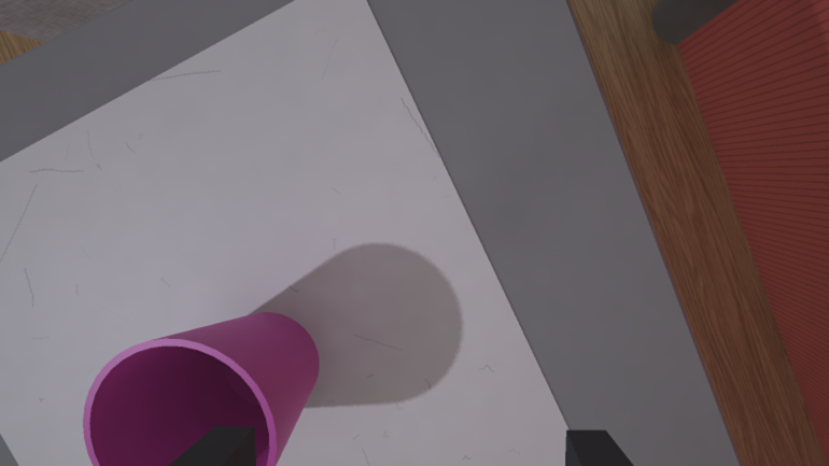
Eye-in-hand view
### Before grasping point (693, 372), does the gripper need to go left? Return a boolean.
false

### Before grasping the cup, does the gripper need to go left? Return a boolean.
true

### Before grasping point (517, 295), does the gripper need to go left? Return a boolean.
false

### Before grasping point (686, 413), does the gripper need to go left? Return a boolean.
false

